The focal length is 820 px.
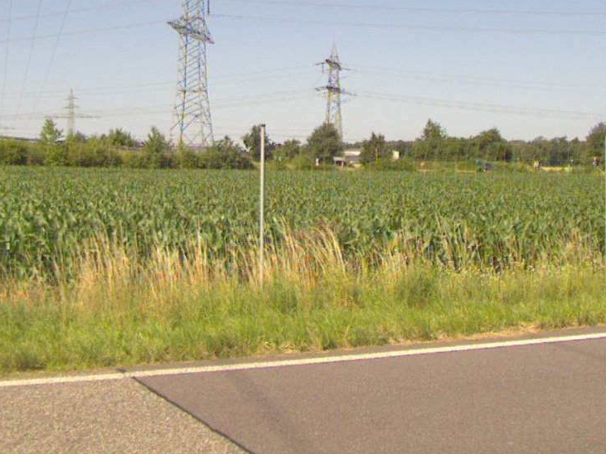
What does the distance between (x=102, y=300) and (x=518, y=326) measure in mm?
3983

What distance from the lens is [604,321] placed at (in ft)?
27.7

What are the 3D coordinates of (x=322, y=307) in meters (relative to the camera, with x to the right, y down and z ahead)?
(0.17, 0.75, 8.07)

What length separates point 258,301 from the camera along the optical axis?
26.5 feet

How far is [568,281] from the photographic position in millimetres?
10412

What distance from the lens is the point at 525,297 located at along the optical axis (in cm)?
914

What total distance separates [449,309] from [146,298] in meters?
2.95

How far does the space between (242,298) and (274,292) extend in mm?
407

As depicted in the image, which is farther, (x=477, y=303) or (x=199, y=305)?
(x=477, y=303)

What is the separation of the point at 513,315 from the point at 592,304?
3.80ft

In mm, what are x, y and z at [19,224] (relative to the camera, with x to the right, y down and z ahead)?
(-4293, -33, 12017)

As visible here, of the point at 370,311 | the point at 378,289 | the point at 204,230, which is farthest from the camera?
the point at 204,230

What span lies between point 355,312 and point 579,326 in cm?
214

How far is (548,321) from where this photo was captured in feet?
27.7

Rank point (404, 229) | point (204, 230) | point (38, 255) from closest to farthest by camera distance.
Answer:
point (38, 255), point (204, 230), point (404, 229)

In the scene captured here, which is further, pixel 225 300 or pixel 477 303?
pixel 477 303

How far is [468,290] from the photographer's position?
8.97 meters

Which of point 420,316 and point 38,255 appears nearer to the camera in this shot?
point 420,316

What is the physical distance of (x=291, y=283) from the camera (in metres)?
8.53

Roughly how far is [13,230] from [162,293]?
5.89 metres

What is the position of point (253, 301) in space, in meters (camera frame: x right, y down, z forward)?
(-0.51, 0.70, 8.06)

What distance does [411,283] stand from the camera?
9.10 metres

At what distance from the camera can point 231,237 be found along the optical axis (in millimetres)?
12927
